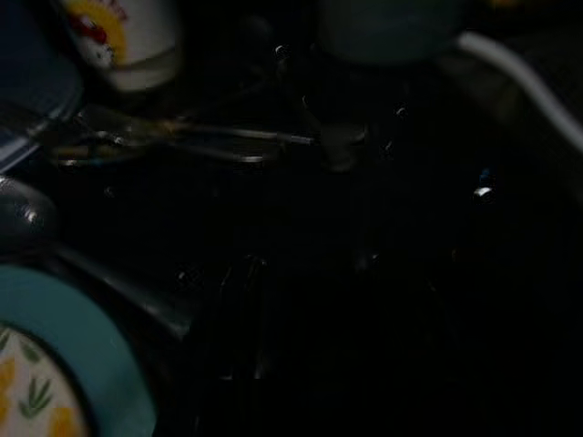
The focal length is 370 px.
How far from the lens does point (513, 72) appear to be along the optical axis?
0.950 ft

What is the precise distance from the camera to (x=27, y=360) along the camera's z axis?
0.13 metres

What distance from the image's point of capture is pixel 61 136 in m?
0.23

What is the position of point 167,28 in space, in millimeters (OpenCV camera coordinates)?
(-93, -131, 258)

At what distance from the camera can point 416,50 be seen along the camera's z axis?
26.7 centimetres

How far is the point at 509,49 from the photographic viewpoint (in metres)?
0.29

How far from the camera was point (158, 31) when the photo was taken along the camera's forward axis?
25.5cm

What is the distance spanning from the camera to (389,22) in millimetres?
253

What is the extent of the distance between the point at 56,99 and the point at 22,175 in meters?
0.07

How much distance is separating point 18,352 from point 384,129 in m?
0.21

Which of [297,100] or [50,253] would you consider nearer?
[50,253]

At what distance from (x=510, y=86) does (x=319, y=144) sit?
0.609 ft

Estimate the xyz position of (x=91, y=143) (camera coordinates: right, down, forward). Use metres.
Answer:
(-0.124, -0.043, 0.219)

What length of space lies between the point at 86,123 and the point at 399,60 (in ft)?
0.71

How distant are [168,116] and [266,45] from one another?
111 millimetres

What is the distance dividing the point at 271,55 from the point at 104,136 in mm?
142

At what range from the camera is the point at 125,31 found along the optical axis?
248 millimetres

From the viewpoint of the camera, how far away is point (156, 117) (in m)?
0.24

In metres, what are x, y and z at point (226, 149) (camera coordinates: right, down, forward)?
(-0.041, -0.037, 0.211)

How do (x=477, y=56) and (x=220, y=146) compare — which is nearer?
(x=220, y=146)
